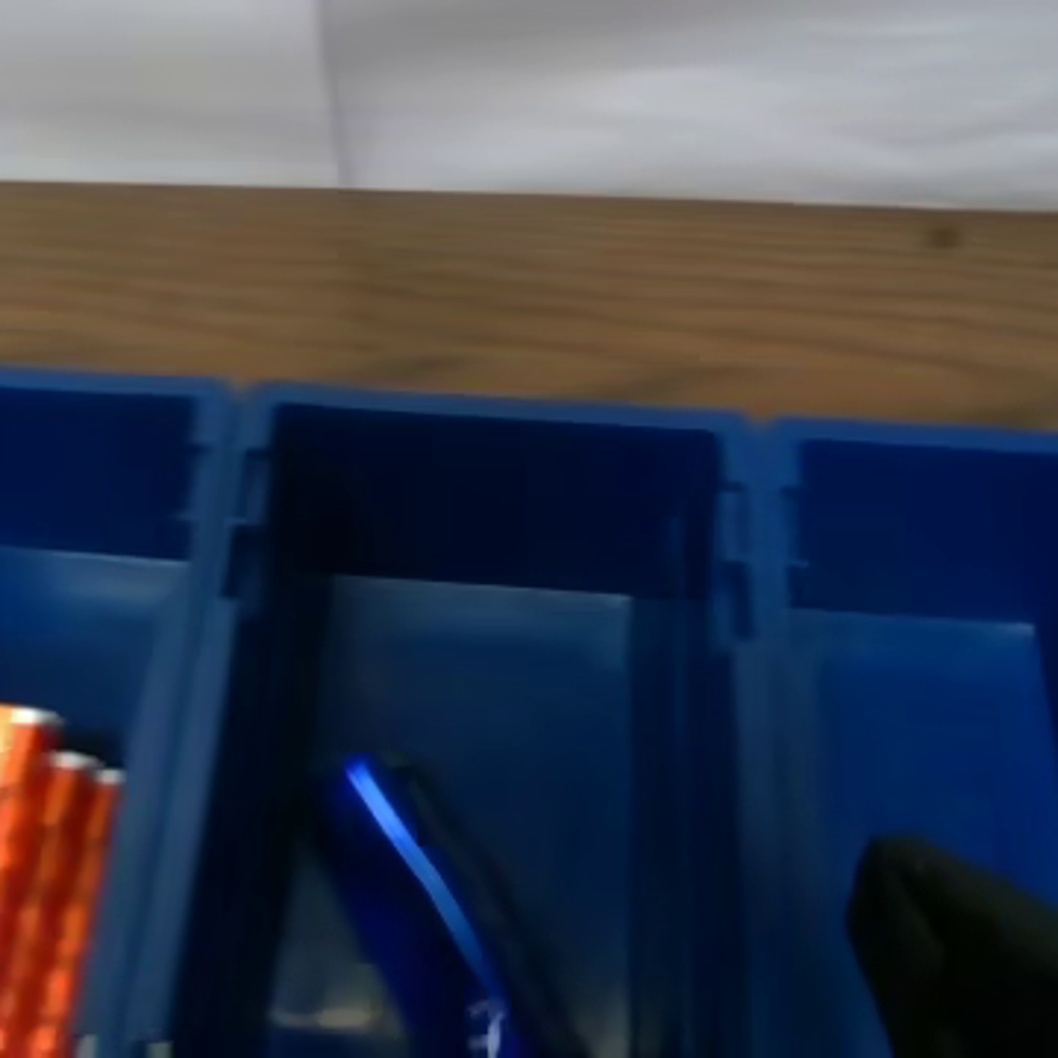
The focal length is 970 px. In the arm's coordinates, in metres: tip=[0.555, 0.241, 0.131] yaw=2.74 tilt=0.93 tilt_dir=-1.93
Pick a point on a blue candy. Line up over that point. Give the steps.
Blue candy: at (418, 853)
Where the gripper would land: (435, 902)
Gap right in the picture: about -0.004 m
Gap up in the picture: about 0.009 m
Picture right, in the arm's axes = (cos(yaw), sin(yaw)) = (cos(2.74), sin(2.74)) = (-0.920, 0.391)
Picture up, in the arm's axes = (-sin(yaw), cos(yaw)) = (-0.391, -0.920)
Move = gap right * picture right + gap up * picture up = -0.004 * (-0.920, 0.391) + 0.009 * (-0.391, -0.920) = (0.000, -0.010) m
New position = tip + move = (0.555, 0.241) + (0.000, -0.010) = (0.555, 0.231) m
Distance to move = sqrt(0.000^2 + (-0.010)^2) = 0.010 m
Lined up before moving (within 0.02 m)? 0.010 < 0.02, so yes
